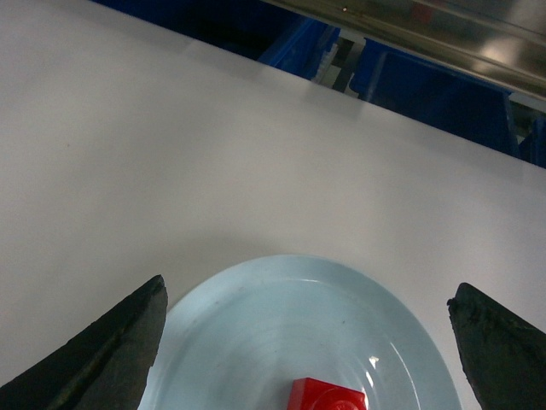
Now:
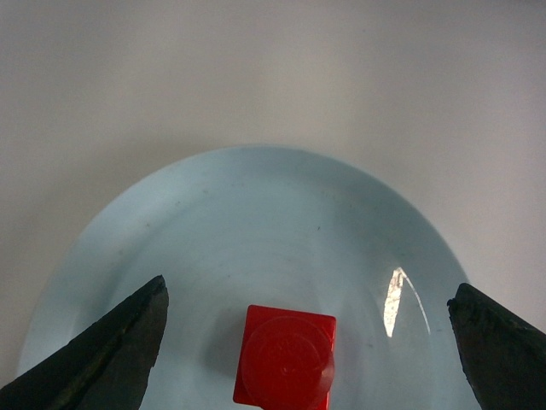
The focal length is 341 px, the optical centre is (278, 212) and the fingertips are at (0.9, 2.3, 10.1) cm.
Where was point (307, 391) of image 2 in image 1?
out of view
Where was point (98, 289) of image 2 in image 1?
[175, 350]
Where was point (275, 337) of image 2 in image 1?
[334, 404]
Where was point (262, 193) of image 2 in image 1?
[304, 290]
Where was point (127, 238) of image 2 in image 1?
[201, 311]
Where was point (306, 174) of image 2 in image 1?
[339, 281]
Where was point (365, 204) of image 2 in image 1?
[379, 308]
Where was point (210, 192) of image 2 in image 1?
[266, 284]
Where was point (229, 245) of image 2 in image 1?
[277, 326]
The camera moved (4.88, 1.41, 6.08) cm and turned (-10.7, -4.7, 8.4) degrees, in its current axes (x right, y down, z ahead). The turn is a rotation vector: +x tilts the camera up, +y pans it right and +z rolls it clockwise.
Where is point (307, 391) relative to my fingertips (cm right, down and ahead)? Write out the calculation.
In image 1: out of view, so can't triangulate
Depth ≈ 9.2 cm
Right of the camera = (x - centre x) × depth / focal length = (307 - 278) × 9.2 / 341 = 0.8 cm
Down from the camera = (y - centre y) × depth / focal length = (391 - 212) × 9.2 / 341 = 4.8 cm
Offset = (right, down, depth) - fingertips = (0.8, 4.8, 9.2) - (0.9, 2.3, 10.1) = (-0.1, 2.5, -0.9) cm
Between the fingers? maybe
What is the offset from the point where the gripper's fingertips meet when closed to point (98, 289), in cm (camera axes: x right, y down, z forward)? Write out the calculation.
In image 1: (175, 350)
Lens distortion: small
With the camera's turn undone = (175, 350) rotated by (10.7, 4.7, -8.4) degrees = (225, 289)
Shift in x = 225 - 98 = 127 px
Pixels from centre = 225 - 278 = -53 px
Depth = (focal length × move right - pixels from centre × move ahead) / shift = (341 × 4.88 - (-53) × 6.08) / 127 = (1664.08 - (-322.24)) / 127 = 1986.32 / 127 = 15.6 cm
Right of the camera = (x - centre x) × depth / focal length = (98 - 278) × 15.6 / 341 = -8.2 cm
Down from the camera = (y - centre y) × depth / focal length = (289 - 212) × 15.6 / 341 = 3.5 cm
Offset = (right, down, depth) - fingertips = (-8.2, 3.5, 15.6) - (0.9, 2.3, 10.1) = (-9.1, 1.2, 5.5) cm
Between the fingers? no
